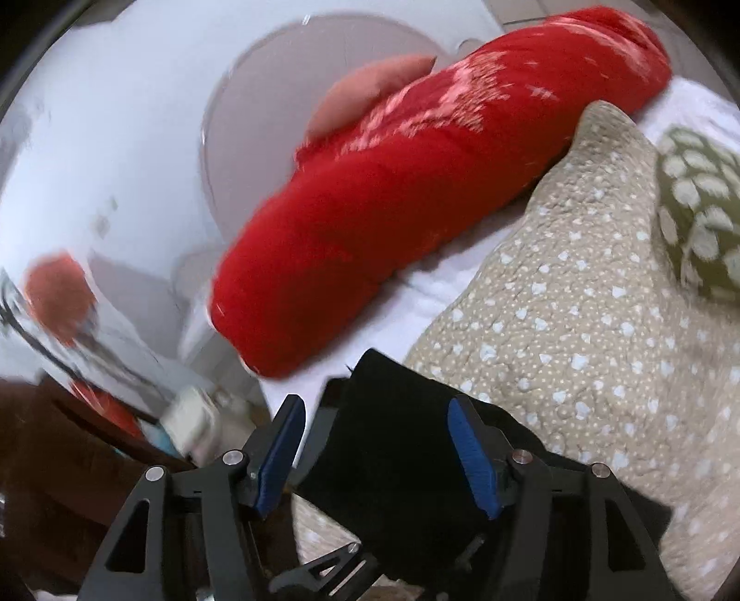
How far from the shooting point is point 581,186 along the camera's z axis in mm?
279

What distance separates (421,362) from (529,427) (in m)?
0.138

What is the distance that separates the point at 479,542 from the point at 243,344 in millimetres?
347

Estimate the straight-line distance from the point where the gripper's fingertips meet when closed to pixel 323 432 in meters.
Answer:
0.223

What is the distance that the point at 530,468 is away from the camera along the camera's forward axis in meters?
0.064

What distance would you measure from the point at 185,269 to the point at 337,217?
3.743ft

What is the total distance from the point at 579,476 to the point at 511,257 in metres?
0.297

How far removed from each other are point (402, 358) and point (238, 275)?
230 mm

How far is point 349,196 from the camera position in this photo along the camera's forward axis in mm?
296

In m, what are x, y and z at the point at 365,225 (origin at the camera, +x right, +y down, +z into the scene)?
(-0.007, -0.116, 0.310)

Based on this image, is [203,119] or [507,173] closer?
[507,173]

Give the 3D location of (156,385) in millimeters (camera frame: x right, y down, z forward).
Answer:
(-1270, 341, 1312)

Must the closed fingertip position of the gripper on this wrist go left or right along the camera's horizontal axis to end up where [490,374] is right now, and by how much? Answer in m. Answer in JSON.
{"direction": "right", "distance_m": 0.114}

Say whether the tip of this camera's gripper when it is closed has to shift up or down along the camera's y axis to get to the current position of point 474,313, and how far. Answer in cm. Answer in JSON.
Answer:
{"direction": "up", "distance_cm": 5.3}

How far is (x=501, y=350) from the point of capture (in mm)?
261

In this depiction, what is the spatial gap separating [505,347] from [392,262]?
0.587 ft

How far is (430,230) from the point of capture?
0.338m

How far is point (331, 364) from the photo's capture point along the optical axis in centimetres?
39.5

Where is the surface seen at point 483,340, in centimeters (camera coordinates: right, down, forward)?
(11.4, 1.3, 27.7)

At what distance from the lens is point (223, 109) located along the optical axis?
2.498 ft

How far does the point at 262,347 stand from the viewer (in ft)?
1.180

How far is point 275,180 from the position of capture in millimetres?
1020

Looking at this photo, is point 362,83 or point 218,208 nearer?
point 362,83

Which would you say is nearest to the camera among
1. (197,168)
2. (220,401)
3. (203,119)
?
(203,119)

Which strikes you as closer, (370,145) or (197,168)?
(370,145)

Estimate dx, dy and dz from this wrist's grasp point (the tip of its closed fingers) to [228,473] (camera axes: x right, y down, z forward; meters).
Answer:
(-0.041, 0.004, -0.064)

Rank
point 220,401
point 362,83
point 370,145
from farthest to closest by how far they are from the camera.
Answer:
point 220,401, point 362,83, point 370,145
